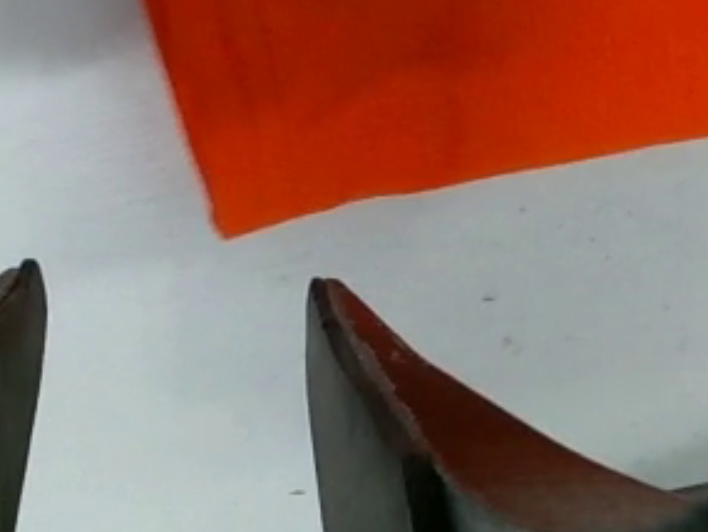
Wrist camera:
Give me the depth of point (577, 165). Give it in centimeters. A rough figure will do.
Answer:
21 centimeters
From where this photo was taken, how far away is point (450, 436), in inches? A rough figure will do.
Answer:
4 inches
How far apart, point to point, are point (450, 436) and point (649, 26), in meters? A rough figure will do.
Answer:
0.12 meters
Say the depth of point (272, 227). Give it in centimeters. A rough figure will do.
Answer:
21 centimeters
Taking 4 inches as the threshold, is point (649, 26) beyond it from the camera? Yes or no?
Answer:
yes
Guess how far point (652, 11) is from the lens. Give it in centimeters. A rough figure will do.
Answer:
18 centimeters
